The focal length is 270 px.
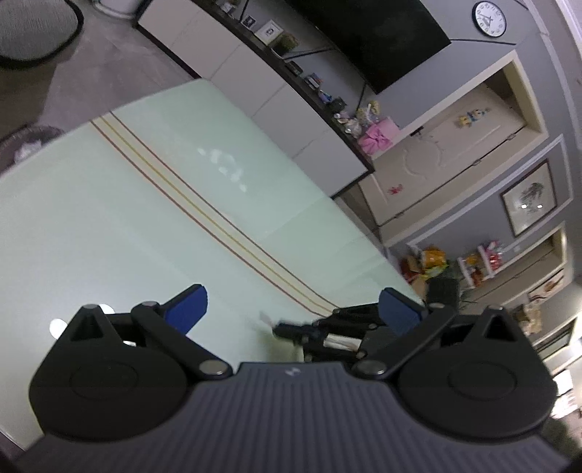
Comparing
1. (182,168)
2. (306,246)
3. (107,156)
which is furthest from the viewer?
(306,246)

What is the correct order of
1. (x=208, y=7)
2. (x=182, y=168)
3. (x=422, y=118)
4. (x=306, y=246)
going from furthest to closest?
(x=422, y=118), (x=208, y=7), (x=306, y=246), (x=182, y=168)

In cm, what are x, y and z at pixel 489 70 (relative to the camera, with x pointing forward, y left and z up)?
(141.4, -154.9, 123.0)

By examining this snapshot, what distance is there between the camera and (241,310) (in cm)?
29.9

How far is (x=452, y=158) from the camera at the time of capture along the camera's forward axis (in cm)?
235.1

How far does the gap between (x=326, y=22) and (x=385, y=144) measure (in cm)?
98.5

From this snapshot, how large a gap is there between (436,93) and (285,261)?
77.98 inches

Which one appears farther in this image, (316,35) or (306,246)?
(316,35)

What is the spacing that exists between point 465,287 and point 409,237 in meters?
0.984

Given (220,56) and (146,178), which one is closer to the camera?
(146,178)

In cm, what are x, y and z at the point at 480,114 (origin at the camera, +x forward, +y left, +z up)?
(218.8, -201.8, 121.7)

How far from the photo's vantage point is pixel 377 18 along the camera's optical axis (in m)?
1.342

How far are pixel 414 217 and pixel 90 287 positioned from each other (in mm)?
2724

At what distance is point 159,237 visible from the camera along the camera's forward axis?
0.265 meters

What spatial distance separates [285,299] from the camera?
1.202 ft

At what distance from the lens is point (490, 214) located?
218.2 cm

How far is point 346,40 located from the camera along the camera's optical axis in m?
1.484

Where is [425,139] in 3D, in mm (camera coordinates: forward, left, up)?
(2600, -1467, 963)

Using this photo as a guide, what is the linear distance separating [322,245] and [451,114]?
2851 millimetres

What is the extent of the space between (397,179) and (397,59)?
4.821 ft

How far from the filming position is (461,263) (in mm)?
2432

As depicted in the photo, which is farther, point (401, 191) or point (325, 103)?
point (401, 191)

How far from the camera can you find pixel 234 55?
1.461 meters
